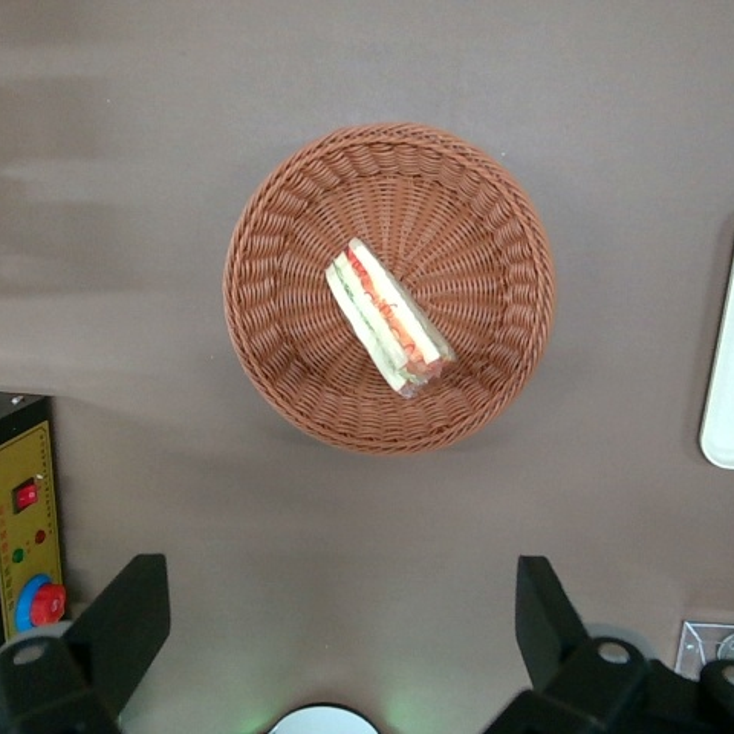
gripper pushed 20 cm where it points... still short of the woven bowl at (450, 222)?
(A) Yes
(B) No
(A) Yes
To center the gripper on the woven bowl at (450, 222), go left or right?
(A) right
(B) left
(A) right
in gripper frame, up/down to the woven bowl at (450, 222)?
(A) 12.7 cm down
(B) 12.7 cm up
(B) 12.7 cm up
